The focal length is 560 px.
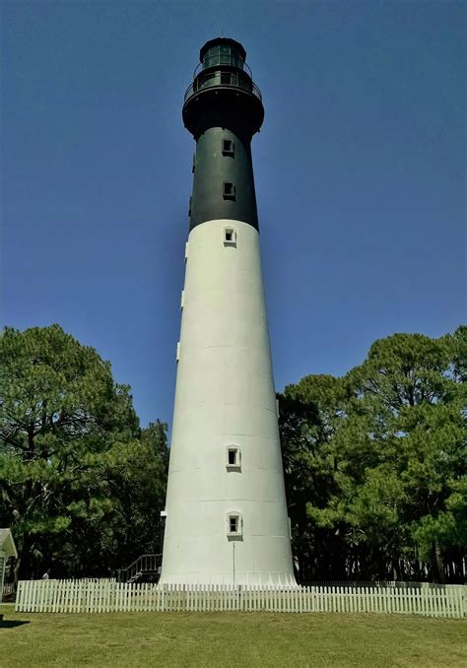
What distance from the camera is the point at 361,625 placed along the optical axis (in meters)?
15.8

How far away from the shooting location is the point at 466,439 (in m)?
23.8

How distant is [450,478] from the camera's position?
76.9 ft

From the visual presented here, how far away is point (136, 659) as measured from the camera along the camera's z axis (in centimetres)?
1117

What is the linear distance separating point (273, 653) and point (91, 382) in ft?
58.2

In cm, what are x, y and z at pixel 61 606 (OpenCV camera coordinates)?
(-568, 900, 1864)

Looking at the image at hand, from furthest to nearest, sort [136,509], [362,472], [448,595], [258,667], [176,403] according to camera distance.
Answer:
[136,509], [362,472], [176,403], [448,595], [258,667]

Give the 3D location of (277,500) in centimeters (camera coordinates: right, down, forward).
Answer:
(169, 640, 2175)

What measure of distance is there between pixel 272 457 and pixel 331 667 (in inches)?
467

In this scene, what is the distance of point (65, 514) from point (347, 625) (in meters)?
15.0

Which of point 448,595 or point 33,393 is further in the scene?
point 33,393

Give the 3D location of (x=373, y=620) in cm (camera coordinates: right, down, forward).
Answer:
(416, 849, 1673)

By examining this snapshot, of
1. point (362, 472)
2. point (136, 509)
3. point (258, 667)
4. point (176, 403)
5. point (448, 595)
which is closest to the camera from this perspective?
point (258, 667)

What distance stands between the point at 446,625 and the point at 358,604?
322 centimetres

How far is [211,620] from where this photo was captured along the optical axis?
16.3 metres

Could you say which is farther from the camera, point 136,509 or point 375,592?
point 136,509

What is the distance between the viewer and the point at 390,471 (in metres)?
25.8

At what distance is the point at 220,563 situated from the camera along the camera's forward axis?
1997 cm

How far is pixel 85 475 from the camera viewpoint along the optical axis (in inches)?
997

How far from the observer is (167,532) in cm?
2172

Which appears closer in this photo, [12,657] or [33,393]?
[12,657]

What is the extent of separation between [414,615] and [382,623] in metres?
2.57

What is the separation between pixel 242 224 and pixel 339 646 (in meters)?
17.5
